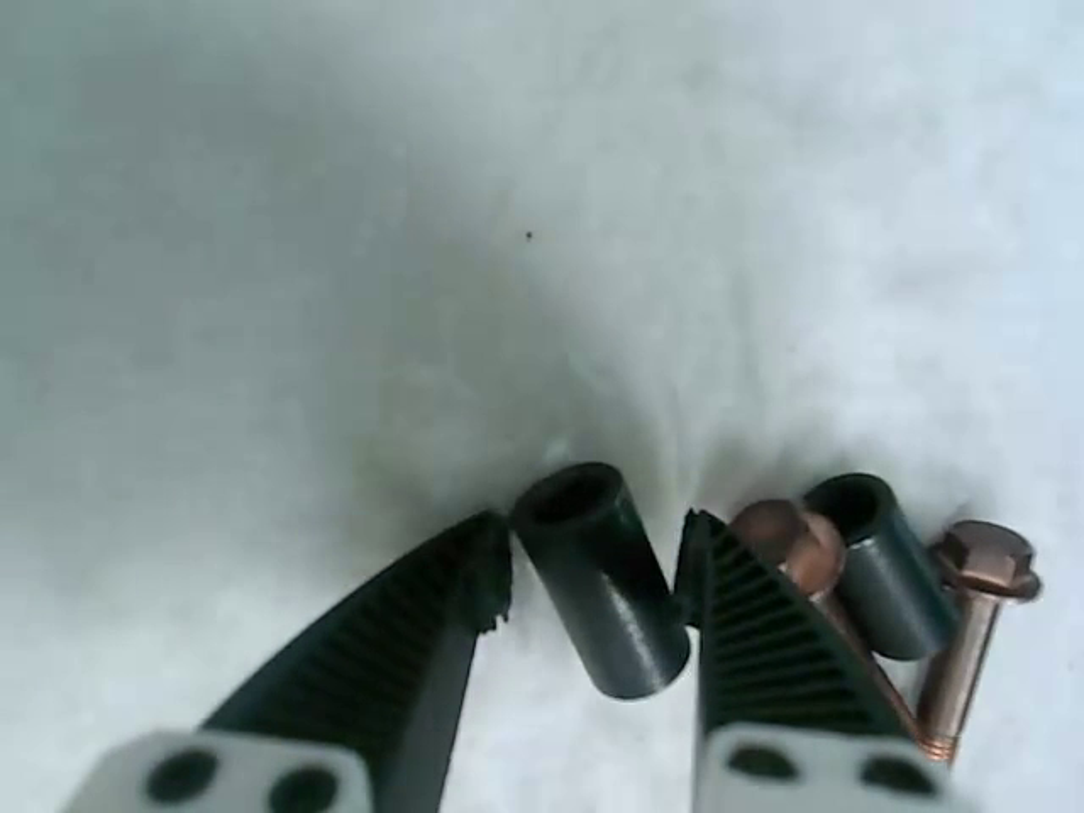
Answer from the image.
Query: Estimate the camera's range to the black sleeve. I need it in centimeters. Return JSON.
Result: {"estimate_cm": 12.2}
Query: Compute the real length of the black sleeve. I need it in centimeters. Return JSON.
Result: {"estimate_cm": 4.0}
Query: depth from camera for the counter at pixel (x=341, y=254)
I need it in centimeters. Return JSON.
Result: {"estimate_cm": 10.6}
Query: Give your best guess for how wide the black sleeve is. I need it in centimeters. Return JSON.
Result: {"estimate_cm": 1.9}
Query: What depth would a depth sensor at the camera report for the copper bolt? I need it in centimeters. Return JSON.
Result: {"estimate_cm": 14.0}
